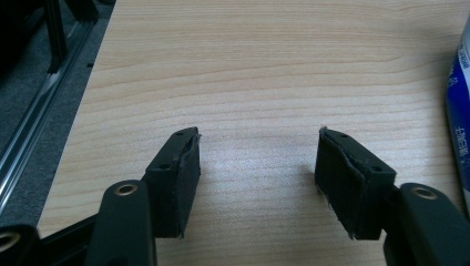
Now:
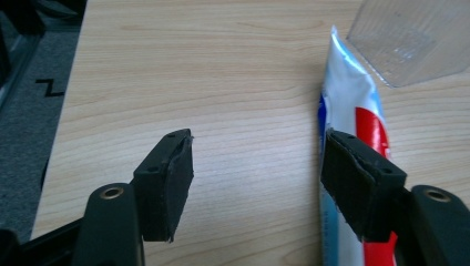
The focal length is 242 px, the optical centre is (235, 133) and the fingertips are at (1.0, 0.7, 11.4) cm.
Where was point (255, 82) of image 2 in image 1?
[342, 49]
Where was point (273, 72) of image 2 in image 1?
[367, 37]
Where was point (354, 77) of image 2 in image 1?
out of view
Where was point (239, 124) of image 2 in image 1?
[323, 104]
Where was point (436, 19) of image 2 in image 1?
out of view
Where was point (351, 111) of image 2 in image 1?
out of view
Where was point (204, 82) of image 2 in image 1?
[271, 47]
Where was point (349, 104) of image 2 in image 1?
out of view
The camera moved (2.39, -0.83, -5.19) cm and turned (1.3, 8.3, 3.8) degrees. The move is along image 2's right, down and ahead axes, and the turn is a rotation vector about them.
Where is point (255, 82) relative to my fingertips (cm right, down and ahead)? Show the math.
Match in image 1: (342, 49)
Lens distortion: small
With the camera's turn undone = (342, 49) rotated by (-1.3, -8.3, -3.8) degrees = (297, 54)
Parallax in x = 297 − 255 = 42 px
Pixels from centre = 297 − 235 = 62 px
Depth = (focal length × move right − pixels from centre × move ahead) / parallax = (242 × 2.39 − 62 × (-5.19)) / 42 = (578.38 − (-321.78)) / 42 = 900.16 / 42 = 21.4 cm
Right of the camera = (x − centre x) × depth / focal length = (255 − 235) × 21.4 / 242 = 1.8 cm
Down from the camera = (y − centre y) × depth / focal length = (82 − 133) × 21.4 / 242 = -4.5 cm
Offset = (right, down, depth) − fingertips = (1.8, -4.5, 21.4) − (1.0, 0.7, 11.4) = (0.8, -5.2, 10.0) cm
Would closing now pinch that exact spot? no
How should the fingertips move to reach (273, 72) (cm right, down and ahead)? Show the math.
Match in image 1: (367, 37)
Lens distortion: small
With the camera's turn undone = (367, 37) rotated by (-1.3, -8.3, -3.8) degrees = (318, 42)
Parallax in x = 318 − 273 = 45 px
Pixels from centre = 318 − 235 = 83 px
Depth = (focal length × move right − pixels from centre × move ahead) / parallax = (242 × 2.39 − 83 × (-5.19)) / 45 = (578.38 − (-430.77)) / 45 = 1009.15 / 45 = 22.4 cm
Right of the camera = (x − centre x) × depth / focal length = (273 − 235) × 22.4 / 242 = 3.5 cm
Down from the camera = (y − centre y) × depth / focal length = (72 − 133) × 22.4 / 242 = -5.6 cm
Offset = (right, down, depth) − fingertips = (3.5, -5.6, 22.4) − (1.0, 0.7, 11.4) = (2.5, -6.3, 11.0) cm
Would closing now pinch that exact spot? no
